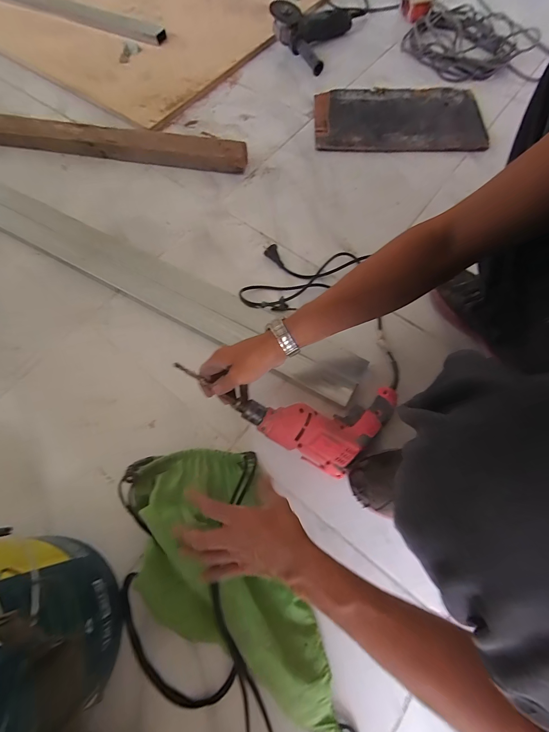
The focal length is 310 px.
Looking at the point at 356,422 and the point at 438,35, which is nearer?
the point at 356,422

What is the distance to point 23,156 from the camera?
837 millimetres

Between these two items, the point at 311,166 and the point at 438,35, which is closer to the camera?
the point at 311,166

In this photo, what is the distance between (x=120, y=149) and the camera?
0.803 m

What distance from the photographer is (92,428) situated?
0.563 m

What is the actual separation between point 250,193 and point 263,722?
0.986 m

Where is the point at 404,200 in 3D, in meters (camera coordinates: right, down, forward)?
(0.315, -0.402, 0.757)

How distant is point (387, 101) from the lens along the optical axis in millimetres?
873

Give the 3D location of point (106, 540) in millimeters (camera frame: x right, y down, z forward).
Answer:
(-270, 280, 501)

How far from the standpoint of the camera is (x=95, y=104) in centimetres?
91.8

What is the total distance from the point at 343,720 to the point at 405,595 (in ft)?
0.574

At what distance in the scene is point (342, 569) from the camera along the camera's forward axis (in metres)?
0.349

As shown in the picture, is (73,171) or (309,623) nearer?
(309,623)

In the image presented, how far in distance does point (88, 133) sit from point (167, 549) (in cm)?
98.1

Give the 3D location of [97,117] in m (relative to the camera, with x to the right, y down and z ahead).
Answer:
(-0.512, -0.722, 0.908)

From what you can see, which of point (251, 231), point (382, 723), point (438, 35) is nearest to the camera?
point (382, 723)

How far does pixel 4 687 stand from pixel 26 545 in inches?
7.88

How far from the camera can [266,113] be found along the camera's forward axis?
88.5 centimetres

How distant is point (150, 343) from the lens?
2.014 feet

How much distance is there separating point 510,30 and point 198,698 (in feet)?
5.748

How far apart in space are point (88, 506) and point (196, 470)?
191 millimetres

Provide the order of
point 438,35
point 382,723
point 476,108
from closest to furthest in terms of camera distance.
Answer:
1. point 382,723
2. point 476,108
3. point 438,35

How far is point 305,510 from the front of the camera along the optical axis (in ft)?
1.704
